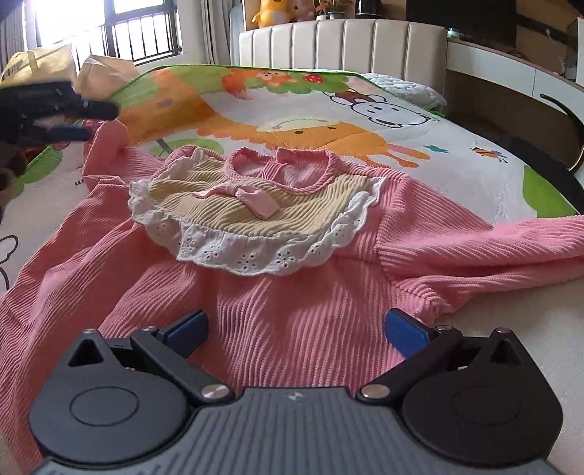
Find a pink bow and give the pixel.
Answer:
[252, 199]

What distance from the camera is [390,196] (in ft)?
0.642

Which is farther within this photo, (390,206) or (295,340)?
(390,206)

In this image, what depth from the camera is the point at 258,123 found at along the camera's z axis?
0.412 meters

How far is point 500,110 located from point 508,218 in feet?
5.019

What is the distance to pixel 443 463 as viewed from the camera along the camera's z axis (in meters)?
0.034

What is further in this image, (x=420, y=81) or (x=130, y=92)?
(x=420, y=81)

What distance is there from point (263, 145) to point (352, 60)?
1.295 metres

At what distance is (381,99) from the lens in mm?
530

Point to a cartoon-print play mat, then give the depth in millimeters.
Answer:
(401,121), 435 millimeters

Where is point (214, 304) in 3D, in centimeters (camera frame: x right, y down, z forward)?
(-4.4, 2.8, 14.0)

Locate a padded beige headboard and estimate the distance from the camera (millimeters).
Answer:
(342, 40), 1184 millimeters

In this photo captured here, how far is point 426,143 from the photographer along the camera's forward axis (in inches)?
13.97

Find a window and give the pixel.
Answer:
[109, 26]

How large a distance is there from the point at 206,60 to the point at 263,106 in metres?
2.511

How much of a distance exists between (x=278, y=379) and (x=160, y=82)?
614 mm

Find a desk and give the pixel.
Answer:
(511, 69)

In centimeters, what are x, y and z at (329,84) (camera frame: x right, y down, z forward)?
(7.4, -38.9, 55.2)

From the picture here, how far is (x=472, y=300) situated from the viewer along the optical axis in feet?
0.491

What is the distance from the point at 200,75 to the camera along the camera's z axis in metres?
0.486

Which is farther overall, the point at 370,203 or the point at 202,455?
the point at 370,203

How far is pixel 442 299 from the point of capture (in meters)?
0.144
